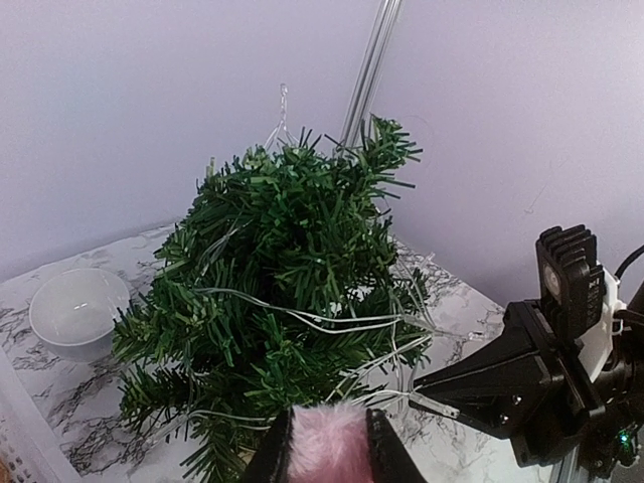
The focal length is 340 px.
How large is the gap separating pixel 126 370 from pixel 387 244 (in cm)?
32.9

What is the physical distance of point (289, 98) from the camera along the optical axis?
616 millimetres

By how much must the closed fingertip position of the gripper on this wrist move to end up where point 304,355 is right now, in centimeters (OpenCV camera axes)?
(-1.2, -0.6, 5.3)

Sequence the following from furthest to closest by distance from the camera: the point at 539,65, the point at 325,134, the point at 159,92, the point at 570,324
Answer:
the point at 325,134 → the point at 539,65 → the point at 159,92 → the point at 570,324

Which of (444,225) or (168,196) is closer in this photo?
(168,196)

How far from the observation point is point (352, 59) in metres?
0.680

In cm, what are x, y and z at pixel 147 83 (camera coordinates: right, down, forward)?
(-25.7, -23.5, 39.7)

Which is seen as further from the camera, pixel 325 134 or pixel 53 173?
pixel 325 134

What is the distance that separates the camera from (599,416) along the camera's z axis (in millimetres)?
126

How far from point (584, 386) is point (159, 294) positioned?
0.754 ft

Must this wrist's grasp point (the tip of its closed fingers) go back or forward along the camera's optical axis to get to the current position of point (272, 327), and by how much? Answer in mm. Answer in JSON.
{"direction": "forward", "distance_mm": 49}

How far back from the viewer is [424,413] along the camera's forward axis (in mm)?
369

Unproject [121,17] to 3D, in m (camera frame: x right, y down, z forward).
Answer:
(-0.268, -0.298, 0.312)

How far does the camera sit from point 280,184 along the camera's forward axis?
0.486ft

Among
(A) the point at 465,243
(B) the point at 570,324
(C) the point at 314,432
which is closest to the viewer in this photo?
(C) the point at 314,432

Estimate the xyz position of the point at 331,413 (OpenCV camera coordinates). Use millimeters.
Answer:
(1, 45, 86)

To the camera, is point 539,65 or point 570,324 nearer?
point 570,324

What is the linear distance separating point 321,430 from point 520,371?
13.6cm

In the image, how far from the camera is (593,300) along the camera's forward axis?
122mm

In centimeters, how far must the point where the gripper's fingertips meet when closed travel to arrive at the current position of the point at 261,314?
6.8

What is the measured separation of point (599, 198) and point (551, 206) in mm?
99

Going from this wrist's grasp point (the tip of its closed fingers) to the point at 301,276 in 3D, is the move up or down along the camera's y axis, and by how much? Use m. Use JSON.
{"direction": "up", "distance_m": 0.041}

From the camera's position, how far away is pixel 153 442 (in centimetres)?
26.0

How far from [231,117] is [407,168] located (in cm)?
40.4

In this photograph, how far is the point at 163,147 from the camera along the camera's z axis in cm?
47.6

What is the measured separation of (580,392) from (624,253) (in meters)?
0.544

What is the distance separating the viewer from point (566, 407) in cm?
14.5
